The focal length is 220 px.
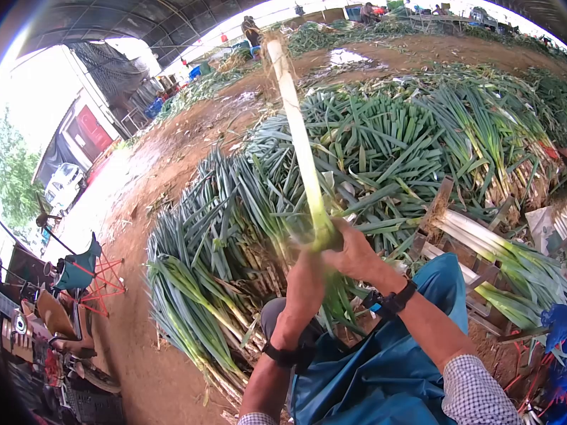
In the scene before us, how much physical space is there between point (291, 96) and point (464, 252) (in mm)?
995

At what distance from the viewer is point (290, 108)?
309mm

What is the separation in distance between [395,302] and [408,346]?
0.174 meters

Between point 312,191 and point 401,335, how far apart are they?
0.412m

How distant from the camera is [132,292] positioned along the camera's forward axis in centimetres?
137.4

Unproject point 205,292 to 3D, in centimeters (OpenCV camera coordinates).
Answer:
(-35.1, 35.1, 88.2)

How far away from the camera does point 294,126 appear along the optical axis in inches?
12.66

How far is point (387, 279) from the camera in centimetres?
30.8

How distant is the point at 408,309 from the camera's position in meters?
0.293

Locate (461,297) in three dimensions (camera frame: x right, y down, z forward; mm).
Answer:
(387, 186, 333)

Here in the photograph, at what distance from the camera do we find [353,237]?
1.134 feet

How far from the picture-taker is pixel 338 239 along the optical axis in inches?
14.99

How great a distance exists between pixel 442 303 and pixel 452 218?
1.447 ft

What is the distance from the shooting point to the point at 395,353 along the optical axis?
14.24 inches

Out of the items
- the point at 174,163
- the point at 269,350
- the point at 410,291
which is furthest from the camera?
the point at 174,163

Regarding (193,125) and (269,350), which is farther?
(193,125)

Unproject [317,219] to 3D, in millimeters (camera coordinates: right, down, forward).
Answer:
(59, 11, 373)

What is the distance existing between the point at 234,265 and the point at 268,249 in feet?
0.607

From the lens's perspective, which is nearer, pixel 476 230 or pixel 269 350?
pixel 269 350

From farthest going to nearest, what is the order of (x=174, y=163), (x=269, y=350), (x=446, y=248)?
1. (x=174, y=163)
2. (x=446, y=248)
3. (x=269, y=350)

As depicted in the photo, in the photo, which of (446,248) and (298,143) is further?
(446,248)

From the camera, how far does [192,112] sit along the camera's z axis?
335.9 cm

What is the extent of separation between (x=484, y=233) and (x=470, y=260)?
9.22 inches
